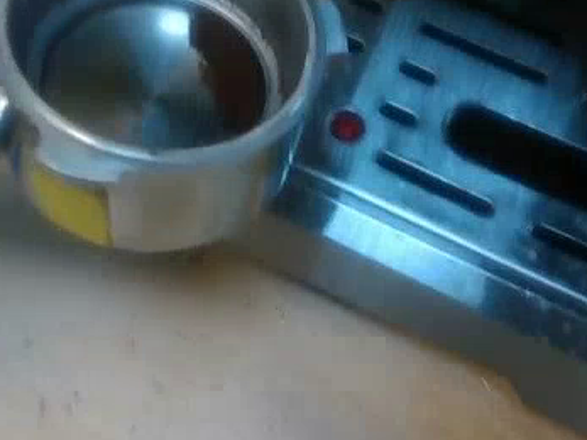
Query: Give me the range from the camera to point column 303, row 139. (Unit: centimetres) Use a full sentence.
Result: Point column 303, row 139 sits 30.6 centimetres from the camera.
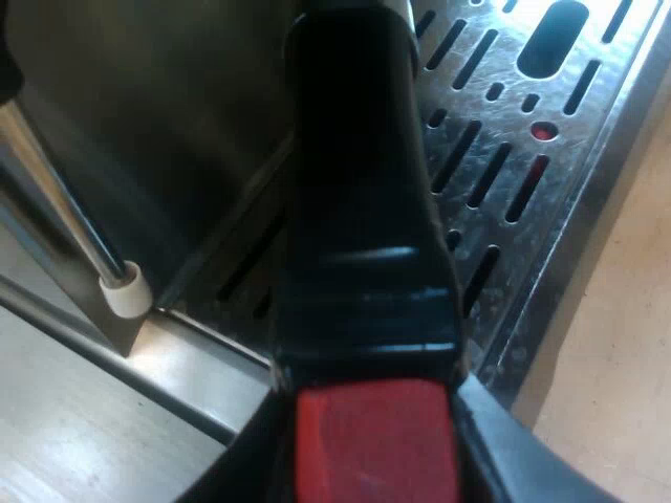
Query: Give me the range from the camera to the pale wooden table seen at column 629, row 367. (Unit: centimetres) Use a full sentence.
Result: The pale wooden table seen at column 629, row 367 sits 26.4 centimetres from the camera.
